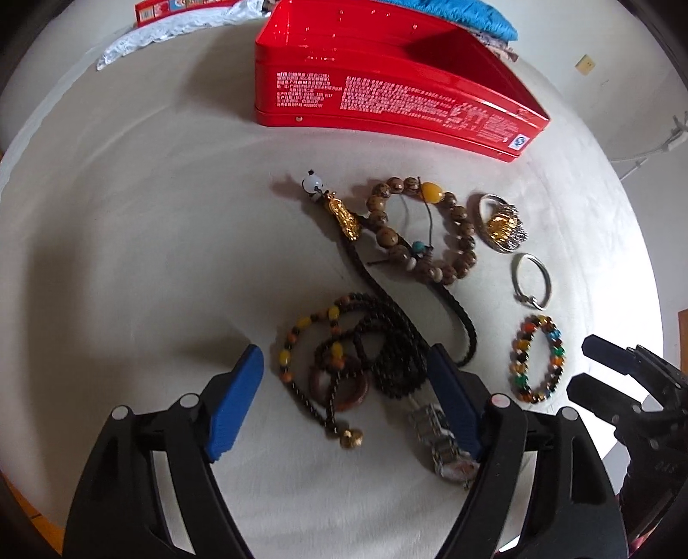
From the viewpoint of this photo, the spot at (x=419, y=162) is 0.18 m away.
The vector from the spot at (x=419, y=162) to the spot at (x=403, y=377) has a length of 0.15 m.
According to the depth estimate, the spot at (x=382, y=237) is 0.14 m from the camera.
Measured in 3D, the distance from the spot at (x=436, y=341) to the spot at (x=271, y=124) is 0.18 m.
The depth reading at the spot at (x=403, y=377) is 0.13 m.
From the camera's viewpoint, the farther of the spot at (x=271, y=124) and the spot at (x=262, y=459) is the spot at (x=271, y=124).
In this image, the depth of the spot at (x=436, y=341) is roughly 0.14 m.
